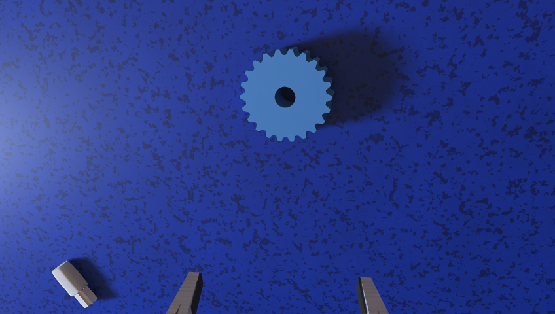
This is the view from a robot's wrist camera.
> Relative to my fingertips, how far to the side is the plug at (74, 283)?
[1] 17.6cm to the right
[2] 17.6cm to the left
2
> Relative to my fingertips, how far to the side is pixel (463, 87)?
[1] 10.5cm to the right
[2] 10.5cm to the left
1
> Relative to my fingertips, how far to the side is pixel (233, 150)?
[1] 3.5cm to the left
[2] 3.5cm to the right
1
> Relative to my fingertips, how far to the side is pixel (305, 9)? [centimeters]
1.3cm to the right.
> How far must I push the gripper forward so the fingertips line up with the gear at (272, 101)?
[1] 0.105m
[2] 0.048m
1
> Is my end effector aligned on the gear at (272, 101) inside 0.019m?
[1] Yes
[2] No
2
